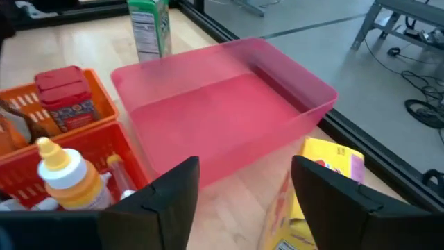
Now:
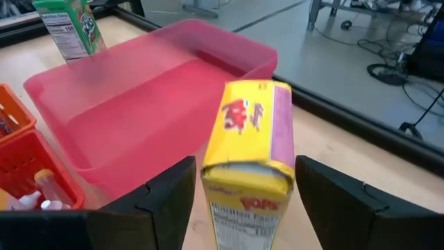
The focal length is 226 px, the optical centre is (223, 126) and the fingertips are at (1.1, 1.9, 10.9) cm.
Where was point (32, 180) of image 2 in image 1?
[105, 161]
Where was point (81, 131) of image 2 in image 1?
[146, 121]
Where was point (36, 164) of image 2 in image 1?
[110, 150]
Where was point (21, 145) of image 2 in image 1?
[105, 133]
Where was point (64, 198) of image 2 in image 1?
[131, 185]
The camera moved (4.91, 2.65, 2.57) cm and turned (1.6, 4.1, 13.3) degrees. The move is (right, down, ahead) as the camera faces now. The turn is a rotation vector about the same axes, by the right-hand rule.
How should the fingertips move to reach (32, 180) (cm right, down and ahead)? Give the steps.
Same point in image 1: (105, 161)
Lens distortion: small
Without the rotation = (105, 161) rotated by (-1.6, -4.1, -13.3) degrees = (96, 198)
Shift in x = 96 - 32 = 64 px
Pixels from centre = 96 - 223 = -127 px
Depth = (focal length × move right - pixels from centre × move ahead) / shift = (226 × 4.91 - (-127) × 2.57) / 64 = (1109.66 - (-326.39)) / 64 = 1436.05 / 64 = 22.4 cm
Right of the camera ≈ -19.2 cm
Down from the camera ≈ 5.4 cm
From the fingertips = (right, down, depth) - fingertips = (-19.2, 5.4, 22.4) - (1.1, 1.9, 10.9) = (-20.3, 3.5, 11.5) cm
Is that point where the fingertips would close? no
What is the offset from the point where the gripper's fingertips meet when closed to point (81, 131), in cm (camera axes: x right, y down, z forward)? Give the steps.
Same point in image 1: (146, 121)
Lens distortion: small
Without the rotation = (146, 121) rotated by (-1.6, -4.1, -13.3) degrees = (129, 147)
Shift in x = 129 - 81 = 48 px
Pixels from centre = 129 - 223 = -94 px
Depth = (focal length × move right - pixels from centre × move ahead) / shift = (226 × 4.91 - (-94) × 2.57) / 48 = (1109.66 - (-241.58)) / 48 = 1351.24 / 48 = 28.2 cm
Right of the camera ≈ -18.0 cm
Down from the camera ≈ 0.6 cm
From the fingertips = (right, down, depth) - fingertips = (-18.0, 0.6, 28.2) - (1.1, 1.9, 10.9) = (-19.1, -1.3, 17.3) cm
Is that point where the fingertips would close? no
